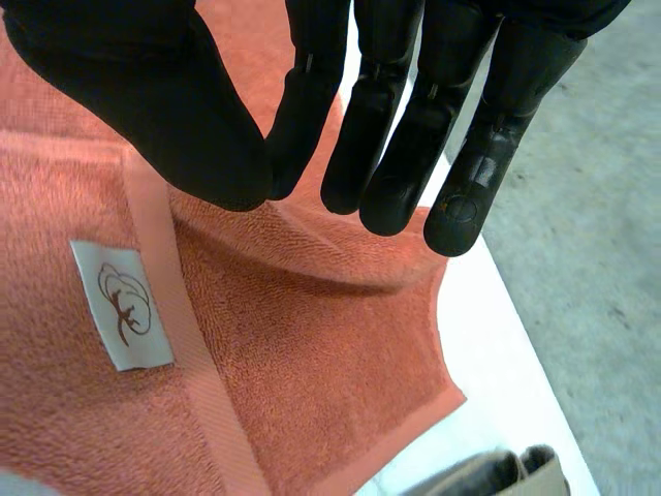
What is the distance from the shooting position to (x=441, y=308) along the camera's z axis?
15.13 inches

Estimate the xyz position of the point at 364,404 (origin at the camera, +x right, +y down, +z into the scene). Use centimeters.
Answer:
(2.3, 9.8, 24.9)

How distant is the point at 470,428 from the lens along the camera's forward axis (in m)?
0.334

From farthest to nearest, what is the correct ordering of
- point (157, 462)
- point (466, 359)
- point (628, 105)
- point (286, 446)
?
1. point (628, 105)
2. point (466, 359)
3. point (286, 446)
4. point (157, 462)

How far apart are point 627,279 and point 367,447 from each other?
41.2cm

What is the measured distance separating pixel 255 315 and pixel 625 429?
1.685 ft

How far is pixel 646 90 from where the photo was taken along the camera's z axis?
453 mm

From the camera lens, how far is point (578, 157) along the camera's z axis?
496 millimetres

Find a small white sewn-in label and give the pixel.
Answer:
(122, 302)

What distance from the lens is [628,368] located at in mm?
478

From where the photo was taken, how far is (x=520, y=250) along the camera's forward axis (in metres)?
0.546

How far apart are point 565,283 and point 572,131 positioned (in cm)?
19.0

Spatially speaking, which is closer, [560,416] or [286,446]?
[286,446]

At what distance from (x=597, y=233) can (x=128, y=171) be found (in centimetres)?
51.7

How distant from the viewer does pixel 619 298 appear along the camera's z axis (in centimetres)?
48.0

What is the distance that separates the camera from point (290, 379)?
8.44 inches

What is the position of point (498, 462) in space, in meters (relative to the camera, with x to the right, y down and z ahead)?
(0.129, 0.164, 0.304)

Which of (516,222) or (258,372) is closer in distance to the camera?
(258,372)
